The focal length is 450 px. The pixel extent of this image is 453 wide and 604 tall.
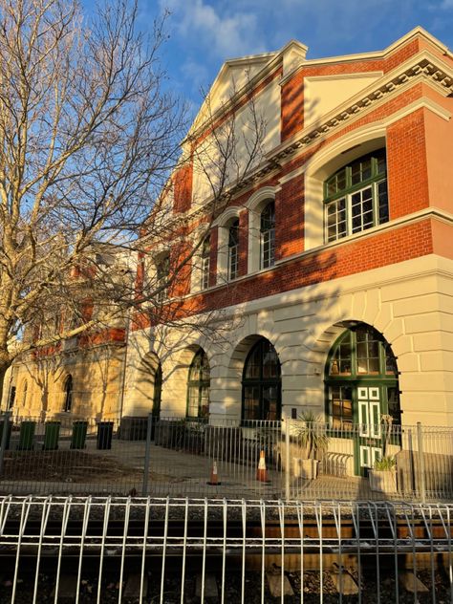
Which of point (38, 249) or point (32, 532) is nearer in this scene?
point (32, 532)

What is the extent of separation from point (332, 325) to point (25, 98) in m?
8.90

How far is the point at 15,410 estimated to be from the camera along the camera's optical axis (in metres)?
37.6

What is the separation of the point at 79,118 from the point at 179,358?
11.9 m

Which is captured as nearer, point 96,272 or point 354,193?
point 96,272

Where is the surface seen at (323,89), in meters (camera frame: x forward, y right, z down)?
(14.40, 3.09, -6.78)

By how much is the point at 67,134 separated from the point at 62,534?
26.0 feet

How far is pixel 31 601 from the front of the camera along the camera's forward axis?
4680mm

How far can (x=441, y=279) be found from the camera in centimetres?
992

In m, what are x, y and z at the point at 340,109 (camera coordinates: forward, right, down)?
(12.79, 3.23, -5.45)

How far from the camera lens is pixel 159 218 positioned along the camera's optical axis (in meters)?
11.1

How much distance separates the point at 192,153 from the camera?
472 inches

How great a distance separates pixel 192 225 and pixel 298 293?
788 centimetres

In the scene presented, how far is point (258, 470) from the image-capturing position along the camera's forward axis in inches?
400

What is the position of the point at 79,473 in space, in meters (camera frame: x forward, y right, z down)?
(10.58, -3.43, 4.02)

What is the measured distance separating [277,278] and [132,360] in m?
11.5

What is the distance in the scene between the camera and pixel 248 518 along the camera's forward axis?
22.1 ft

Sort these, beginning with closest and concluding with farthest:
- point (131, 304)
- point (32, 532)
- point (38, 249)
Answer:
point (32, 532) < point (131, 304) < point (38, 249)

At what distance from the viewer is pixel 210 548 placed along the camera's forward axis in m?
5.35

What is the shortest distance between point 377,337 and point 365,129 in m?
5.61

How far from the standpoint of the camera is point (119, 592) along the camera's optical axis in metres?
4.37

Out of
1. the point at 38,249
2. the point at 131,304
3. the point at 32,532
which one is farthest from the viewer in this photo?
the point at 38,249
